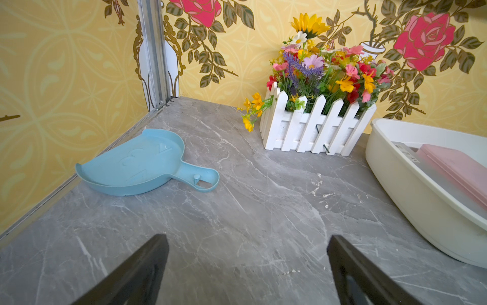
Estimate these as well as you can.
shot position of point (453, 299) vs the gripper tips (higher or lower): lower
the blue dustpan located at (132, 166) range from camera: 27.1 centimetres
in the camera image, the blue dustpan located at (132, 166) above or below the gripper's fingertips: above
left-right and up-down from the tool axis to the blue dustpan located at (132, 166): 18.0 centimetres to the left, then 5.9 centimetres down
